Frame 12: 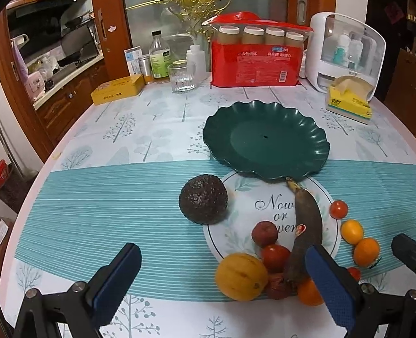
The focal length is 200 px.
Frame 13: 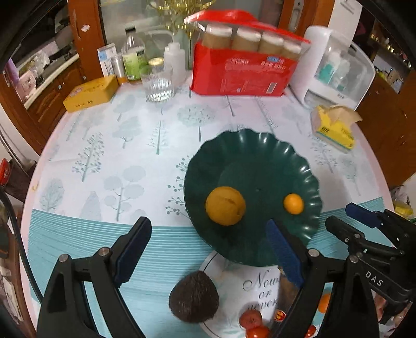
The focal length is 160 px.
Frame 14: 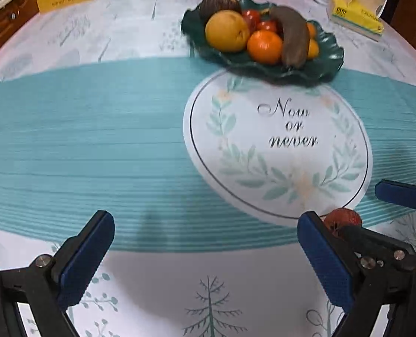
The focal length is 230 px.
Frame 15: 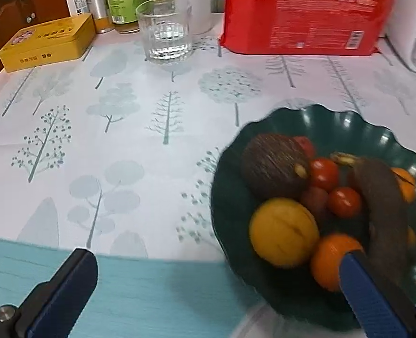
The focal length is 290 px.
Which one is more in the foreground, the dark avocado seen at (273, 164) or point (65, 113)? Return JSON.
{"answer": "dark avocado seen at (273, 164)"}
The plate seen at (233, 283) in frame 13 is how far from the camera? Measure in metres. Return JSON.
{"answer_m": 0.190}
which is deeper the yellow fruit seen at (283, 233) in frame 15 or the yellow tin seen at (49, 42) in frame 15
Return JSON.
{"answer": "yellow tin"}
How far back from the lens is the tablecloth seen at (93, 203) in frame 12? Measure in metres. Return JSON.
{"answer_m": 0.298}
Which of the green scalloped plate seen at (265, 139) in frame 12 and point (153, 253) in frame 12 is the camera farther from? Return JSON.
{"answer": "green scalloped plate seen at (265, 139) in frame 12"}
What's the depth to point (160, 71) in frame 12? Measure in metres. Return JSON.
{"answer_m": 0.615}
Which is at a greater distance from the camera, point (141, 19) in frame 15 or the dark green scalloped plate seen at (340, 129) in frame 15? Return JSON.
{"answer": "point (141, 19) in frame 15"}
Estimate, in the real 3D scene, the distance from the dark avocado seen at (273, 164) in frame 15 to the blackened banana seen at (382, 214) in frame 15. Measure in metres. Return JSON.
{"answer_m": 0.099}
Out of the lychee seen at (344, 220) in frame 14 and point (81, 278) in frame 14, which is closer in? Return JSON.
{"answer": "point (81, 278) in frame 14"}
